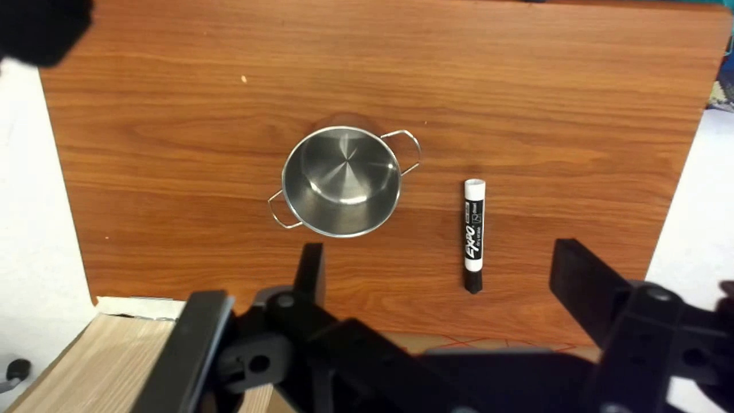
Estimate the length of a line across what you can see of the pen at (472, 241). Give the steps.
Physical span ≈ 12.1 cm
Endpoints: (471, 293), (475, 178)
Span in the image = √((475 − 471)² + (293 − 178)²) = 115 px
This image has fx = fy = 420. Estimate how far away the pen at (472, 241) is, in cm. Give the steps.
Distance from the camera = focal length × physical span / span in the image = 420 × 12.1 / 115 = 44.2 cm
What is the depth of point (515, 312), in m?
0.462
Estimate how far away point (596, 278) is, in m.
0.132
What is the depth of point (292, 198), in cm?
35.3
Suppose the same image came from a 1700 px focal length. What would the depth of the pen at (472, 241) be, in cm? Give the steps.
Distance from the camera = focal length × physical span / span in the image = 1700 × 12.1 / 115 = 178.9 cm
